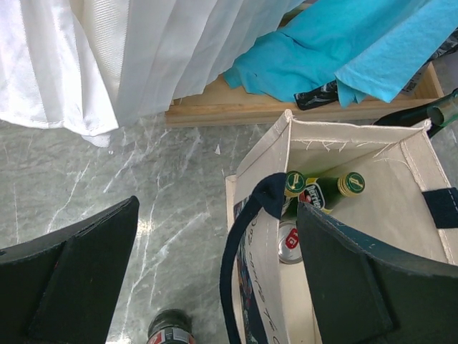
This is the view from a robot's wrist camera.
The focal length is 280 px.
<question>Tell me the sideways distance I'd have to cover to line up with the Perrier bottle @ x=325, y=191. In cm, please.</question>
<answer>Probably 12.7 centimeters right.</answer>
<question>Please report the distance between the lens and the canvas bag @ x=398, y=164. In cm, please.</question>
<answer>Its depth is about 29.1 centimeters.</answer>
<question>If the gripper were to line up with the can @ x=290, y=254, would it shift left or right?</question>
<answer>For the can @ x=290, y=254, it's right.</answer>
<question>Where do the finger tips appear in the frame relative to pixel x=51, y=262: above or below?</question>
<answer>The finger tips appear above pixel x=51, y=262 in the frame.</answer>
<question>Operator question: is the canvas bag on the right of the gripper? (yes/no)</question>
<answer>yes</answer>
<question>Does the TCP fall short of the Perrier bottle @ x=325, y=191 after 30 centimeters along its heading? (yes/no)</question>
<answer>no</answer>
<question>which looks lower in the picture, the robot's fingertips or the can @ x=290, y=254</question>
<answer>In the picture, the can @ x=290, y=254 appears lower than the robot's fingertips.</answer>
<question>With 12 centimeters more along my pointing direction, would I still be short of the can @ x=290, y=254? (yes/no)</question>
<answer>no</answer>
